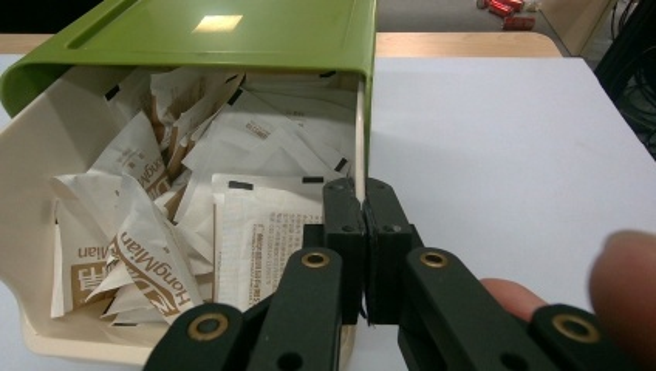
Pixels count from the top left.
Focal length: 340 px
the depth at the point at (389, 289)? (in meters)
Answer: Roughly 0.079m.
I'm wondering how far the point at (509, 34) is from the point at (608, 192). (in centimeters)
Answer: I'd say 26.1cm.
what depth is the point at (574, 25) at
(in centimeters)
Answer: I'd estimate 162.1cm.
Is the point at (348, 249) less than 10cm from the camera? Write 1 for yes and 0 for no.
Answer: 1
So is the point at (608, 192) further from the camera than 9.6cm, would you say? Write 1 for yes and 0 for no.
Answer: 1
